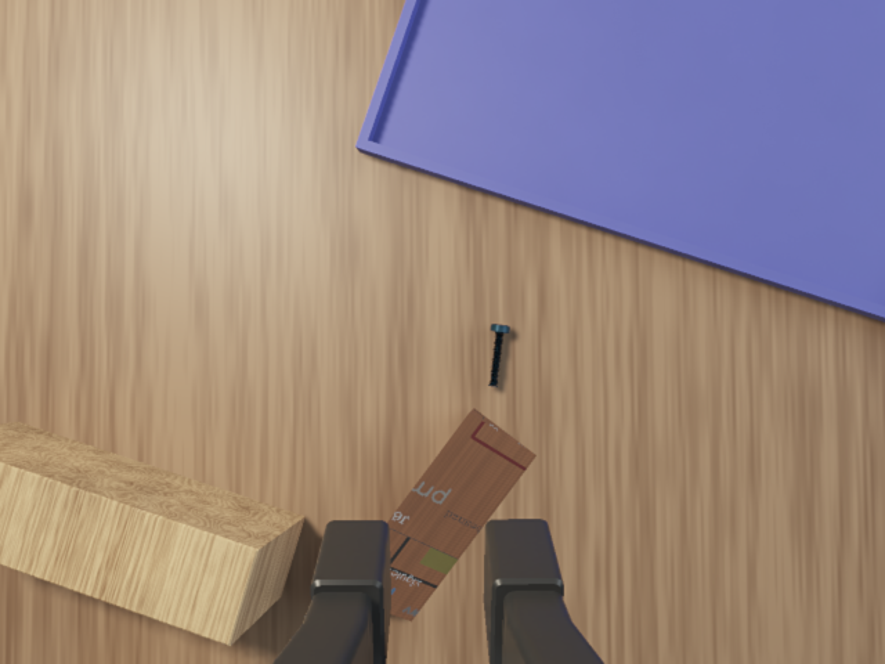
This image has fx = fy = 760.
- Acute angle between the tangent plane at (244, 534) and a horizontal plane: 90 degrees
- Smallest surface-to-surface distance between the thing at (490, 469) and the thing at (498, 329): 0.013 meters
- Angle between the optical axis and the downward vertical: 6 degrees
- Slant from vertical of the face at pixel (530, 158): 90 degrees
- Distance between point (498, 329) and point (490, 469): 0.065 meters
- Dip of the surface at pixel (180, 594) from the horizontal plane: 0 degrees
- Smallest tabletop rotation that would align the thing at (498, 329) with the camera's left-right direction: 83 degrees
